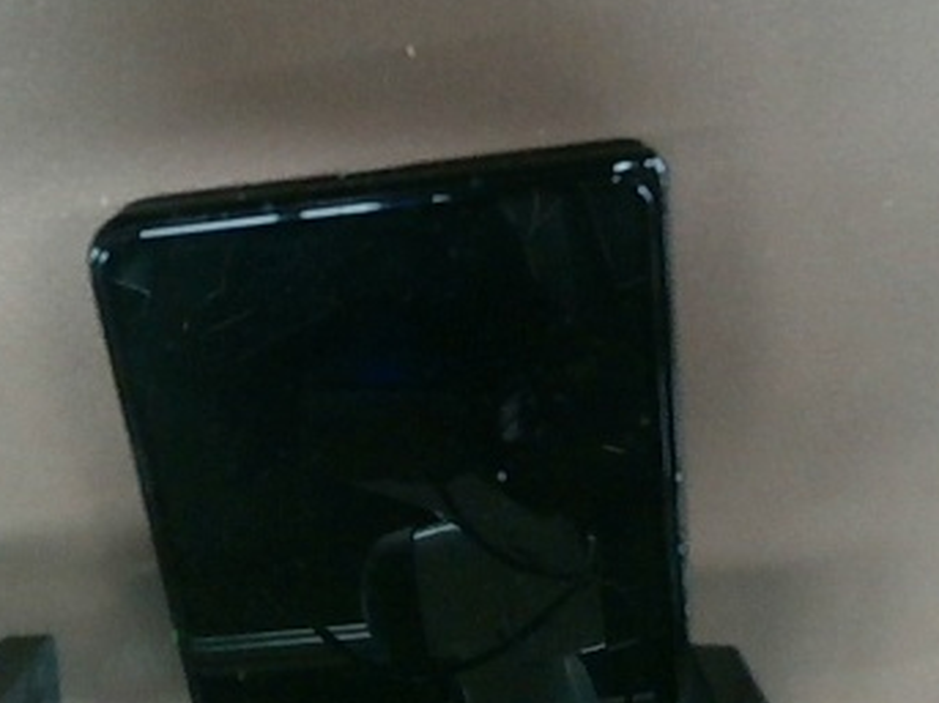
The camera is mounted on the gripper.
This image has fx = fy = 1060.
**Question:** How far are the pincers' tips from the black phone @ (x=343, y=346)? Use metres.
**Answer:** 0.061

